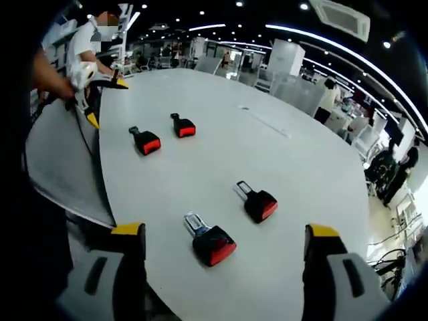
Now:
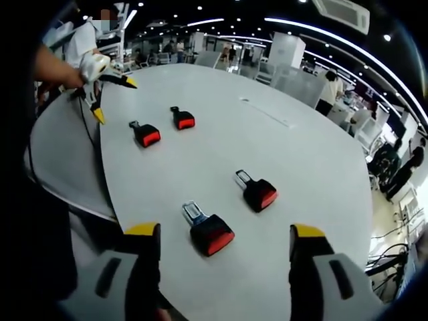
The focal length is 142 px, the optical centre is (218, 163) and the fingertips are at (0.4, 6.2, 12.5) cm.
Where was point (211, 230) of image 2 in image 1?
[214, 241]
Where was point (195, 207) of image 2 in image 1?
[197, 218]
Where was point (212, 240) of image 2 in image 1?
[215, 251]
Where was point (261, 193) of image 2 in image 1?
[261, 204]
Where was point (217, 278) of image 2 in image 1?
[219, 288]
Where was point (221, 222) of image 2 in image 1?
[223, 233]
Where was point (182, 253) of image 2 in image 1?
[184, 264]
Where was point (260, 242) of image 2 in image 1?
[261, 252]
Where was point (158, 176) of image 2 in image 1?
[159, 185]
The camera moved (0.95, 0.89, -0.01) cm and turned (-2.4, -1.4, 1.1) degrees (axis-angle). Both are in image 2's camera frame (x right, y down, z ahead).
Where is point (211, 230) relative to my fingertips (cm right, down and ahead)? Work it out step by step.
Same point in image 1: (214, 241)
Lens distortion: too large to triangulate
Depth by eye ≈ 17.1 cm
Right of the camera ≈ -0.9 cm
Down from the camera ≈ 8.8 cm
From the fingertips = (right, down, depth) − fingertips = (-0.9, 8.8, 17.1) − (0.4, 6.2, 12.5) = (-1.3, 2.6, 4.6) cm
Between the fingers? no
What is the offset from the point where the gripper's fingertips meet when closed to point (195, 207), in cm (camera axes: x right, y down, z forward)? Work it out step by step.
Same point in image 1: (197, 218)
Lens distortion: small
Without the rotation = (197, 218) rotated by (2.4, 1.4, -1.1) degrees = (202, 211)
Disparity in x = 202 − 195 = 7 px, too small to triangulate
Depth by eye ≈ 22.3 cm
Right of the camera ≈ -3.8 cm
Down from the camera ≈ 7.3 cm
From the fingertips = (right, down, depth) − fingertips = (-3.8, 7.3, 22.3) − (0.4, 6.2, 12.5) = (-4.2, 1.1, 9.8) cm
Between the fingers? no
